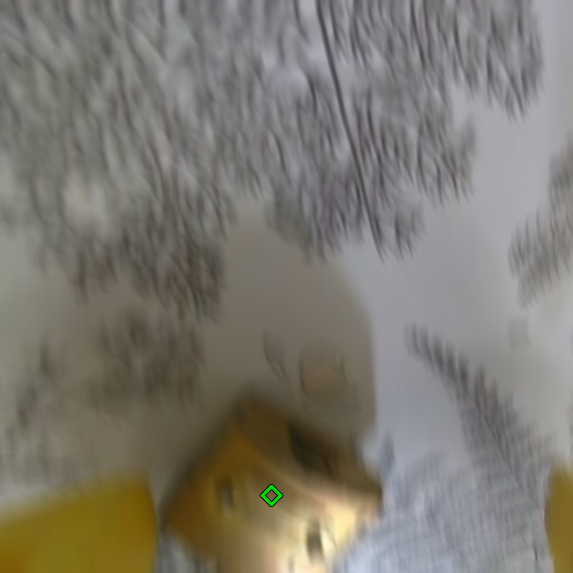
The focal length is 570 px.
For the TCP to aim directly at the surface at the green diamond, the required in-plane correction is 12 mm to the left and 4 mm up.
